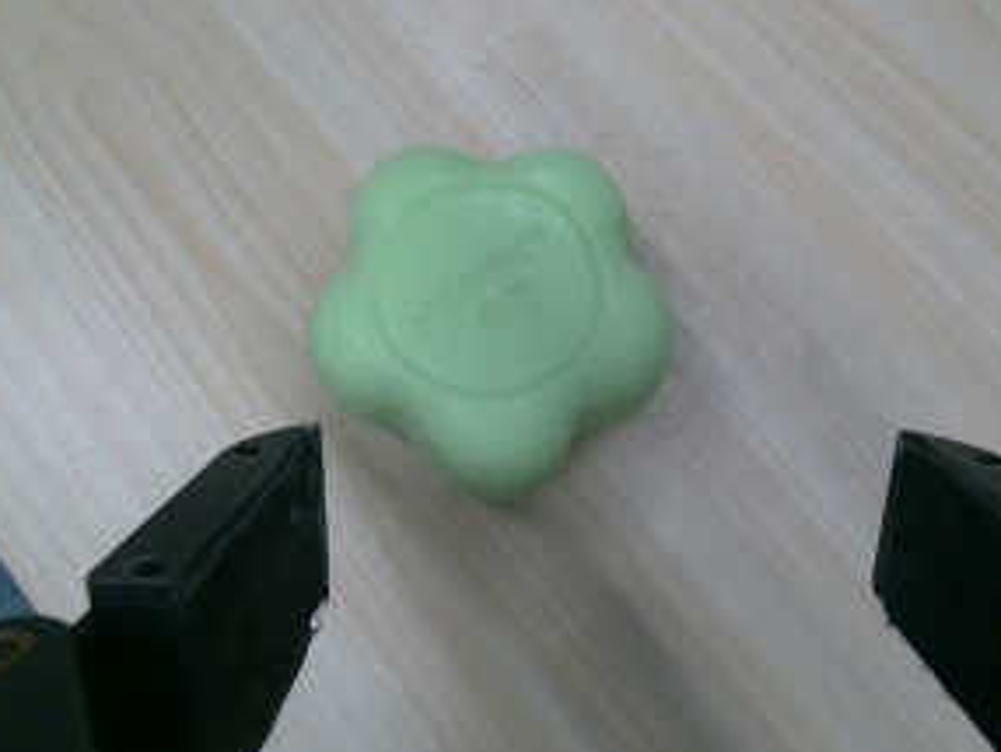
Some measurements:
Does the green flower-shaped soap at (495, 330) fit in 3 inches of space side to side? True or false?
true
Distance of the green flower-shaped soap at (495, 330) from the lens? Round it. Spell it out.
five inches
